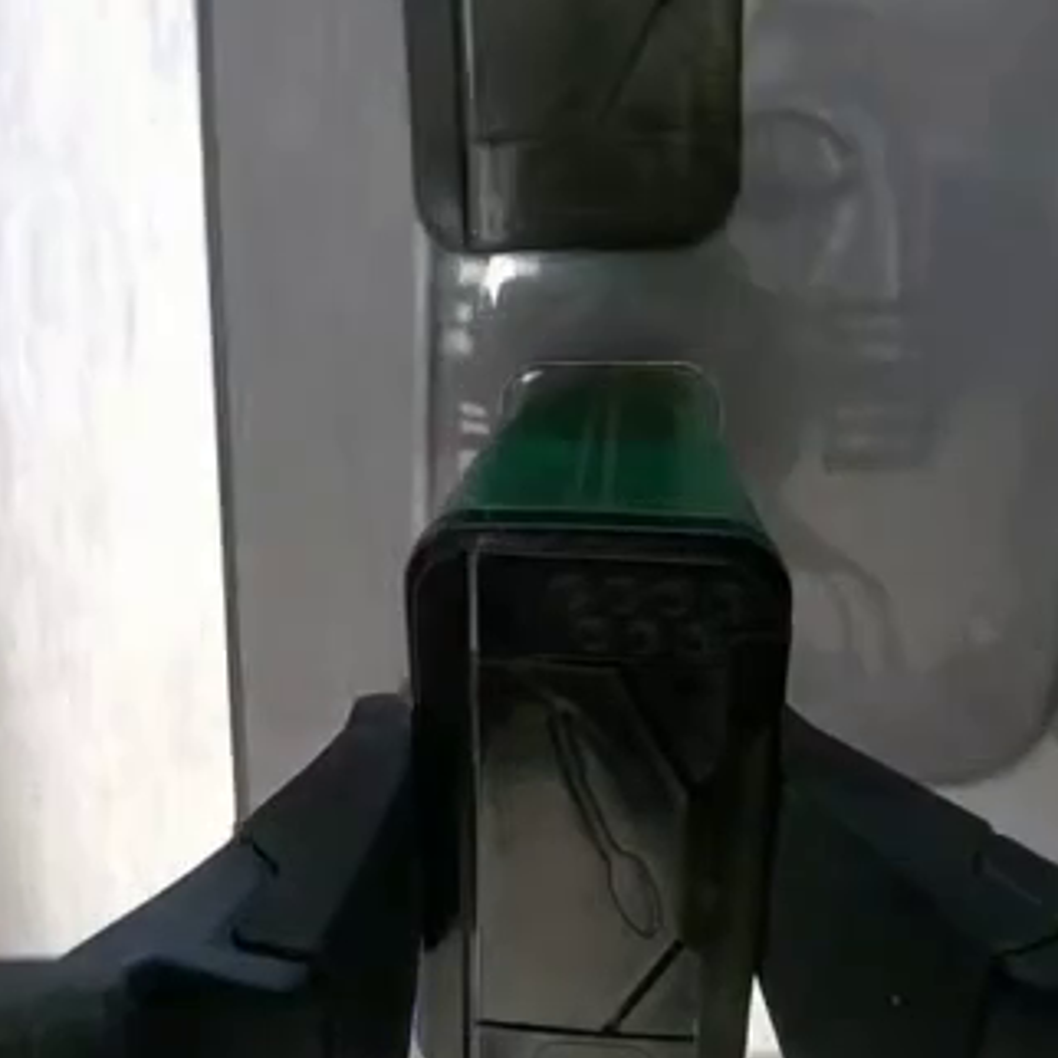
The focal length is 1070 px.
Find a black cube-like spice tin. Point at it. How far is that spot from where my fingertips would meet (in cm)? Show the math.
Where the fingertips would meet: at (570, 759), depth ≈ 11.0 cm
Black cube-like spice tin: at (596, 803), depth ≈ 8.4 cm
Ahead = object depth - fingertip depth = 8.4 - 11.0 = -2.6 cm
Right of the fingertips ≈ 0.0 cm
Down from the fingertips ≈ -0.1 cm
Distance = √(ahead² + right² + down²) = √((-2.6)² + 0.0² + (-0.1)²) = 2.6 cm
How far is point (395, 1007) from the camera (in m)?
0.082
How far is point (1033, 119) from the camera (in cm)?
15.7
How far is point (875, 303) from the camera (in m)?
0.167
